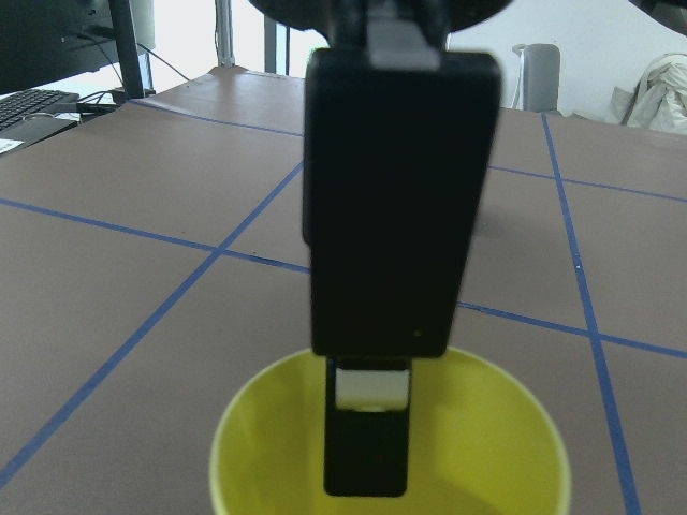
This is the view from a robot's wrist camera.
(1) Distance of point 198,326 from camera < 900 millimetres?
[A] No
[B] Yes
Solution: B
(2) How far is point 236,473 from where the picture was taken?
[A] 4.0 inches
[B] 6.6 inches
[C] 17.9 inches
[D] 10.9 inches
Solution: A
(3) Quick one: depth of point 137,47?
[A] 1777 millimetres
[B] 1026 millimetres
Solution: B
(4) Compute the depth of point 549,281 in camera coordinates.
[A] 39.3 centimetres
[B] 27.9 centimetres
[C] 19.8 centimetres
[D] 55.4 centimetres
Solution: D
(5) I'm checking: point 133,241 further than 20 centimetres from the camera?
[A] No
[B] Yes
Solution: B
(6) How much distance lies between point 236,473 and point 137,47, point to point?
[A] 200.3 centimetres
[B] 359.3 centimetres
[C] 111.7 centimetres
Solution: C
